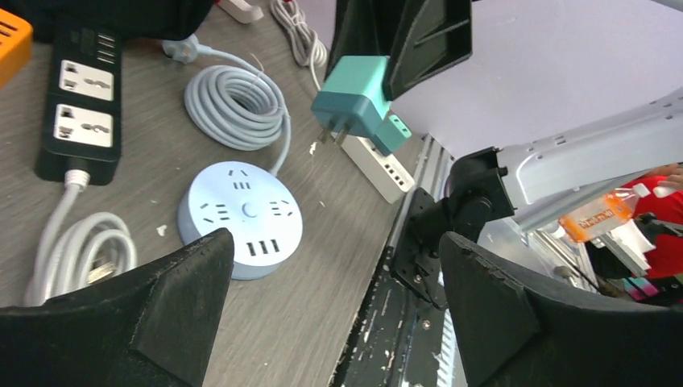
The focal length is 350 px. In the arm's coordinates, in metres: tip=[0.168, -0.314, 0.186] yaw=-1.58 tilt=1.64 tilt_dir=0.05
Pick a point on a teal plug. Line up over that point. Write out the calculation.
Teal plug: pixel (349, 108)
Spot straight below the gripper: (202, 359)
Offset right in the picture: about -0.002 m
Offset up in the picture: about 0.084 m
Picture right, in the arm's axes = (cos(yaw), sin(yaw)) = (cos(-1.58), sin(-1.58)) = (-0.009, -1.000)
Picture up, in the arm's axes = (-sin(yaw), cos(yaw)) = (1.000, -0.009)
Move = offset right * picture right + offset up * picture up = -0.002 * (-0.009, -1.000) + 0.084 * (1.000, -0.009) = (0.084, 0.001) m
New position = tip + move = (0.168, -0.314) + (0.084, 0.001) = (0.252, -0.313) m
Length of the move = sqrt(0.084^2 + 0.001^2) = 0.084 m
Lined up already (within 0.02 m)? 0.084 >= 0.02, so no
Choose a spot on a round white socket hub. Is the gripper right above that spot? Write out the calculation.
Round white socket hub: pixel (238, 199)
Spot straight below the gripper: (202, 359)
Offset right in the picture: about -0.016 m (measured parallel to the ground, though from here the point appears right of the landing spot)
Offset up in the picture: about 0.123 m
Picture right, in the arm's axes = (cos(yaw), sin(yaw)) = (cos(-1.58), sin(-1.58)) = (-0.009, -1.000)
Picture up, in the arm's axes = (-sin(yaw), cos(yaw)) = (1.000, -0.009)
Move = offset right * picture right + offset up * picture up = -0.016 * (-0.009, -1.000) + 0.123 * (1.000, -0.009) = (0.123, 0.015) m
New position = tip + move = (0.168, -0.314) + (0.123, 0.015) = (0.291, -0.299) m
Length of the move = sqrt(0.123^2 + 0.015^2) = 0.124 m
Lined up (within 0.02 m)? 0.124 >= 0.02, so no
